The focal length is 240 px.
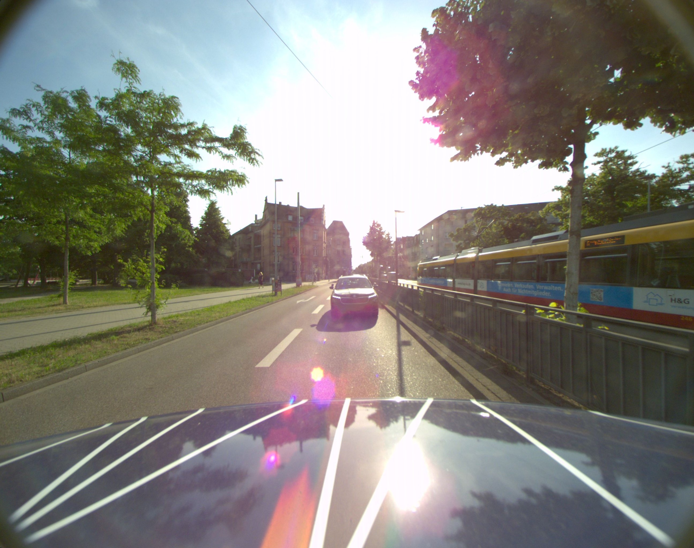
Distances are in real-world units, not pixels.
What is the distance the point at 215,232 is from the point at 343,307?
32621mm

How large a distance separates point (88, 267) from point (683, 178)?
205 feet

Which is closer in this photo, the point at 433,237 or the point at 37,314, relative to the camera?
the point at 37,314

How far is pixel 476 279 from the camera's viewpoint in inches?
636

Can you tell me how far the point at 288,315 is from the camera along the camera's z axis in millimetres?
10619

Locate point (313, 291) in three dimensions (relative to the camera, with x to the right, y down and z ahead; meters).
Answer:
(-3.66, 1.54, 25.43)

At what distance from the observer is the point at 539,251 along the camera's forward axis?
1079 cm

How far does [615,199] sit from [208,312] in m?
32.5

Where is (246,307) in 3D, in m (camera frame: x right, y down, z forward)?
(-5.10, 1.53, 12.18)

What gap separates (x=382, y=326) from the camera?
786 cm

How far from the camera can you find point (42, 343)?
231 inches

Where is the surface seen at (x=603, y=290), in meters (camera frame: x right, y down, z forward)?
(8.35, 0.45, 7.98)

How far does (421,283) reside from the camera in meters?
28.8

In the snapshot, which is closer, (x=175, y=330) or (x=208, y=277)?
(x=175, y=330)

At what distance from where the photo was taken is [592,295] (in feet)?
27.4

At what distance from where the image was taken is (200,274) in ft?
102

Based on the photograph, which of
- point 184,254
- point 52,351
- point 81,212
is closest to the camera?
point 52,351

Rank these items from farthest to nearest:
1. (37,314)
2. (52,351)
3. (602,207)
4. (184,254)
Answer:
1. (184,254)
2. (602,207)
3. (37,314)
4. (52,351)

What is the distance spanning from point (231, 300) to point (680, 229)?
18.3m

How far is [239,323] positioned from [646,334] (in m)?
12.8

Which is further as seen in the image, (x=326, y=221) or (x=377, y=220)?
(x=326, y=221)

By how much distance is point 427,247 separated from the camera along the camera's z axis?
2743 inches

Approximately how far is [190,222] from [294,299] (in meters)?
21.0
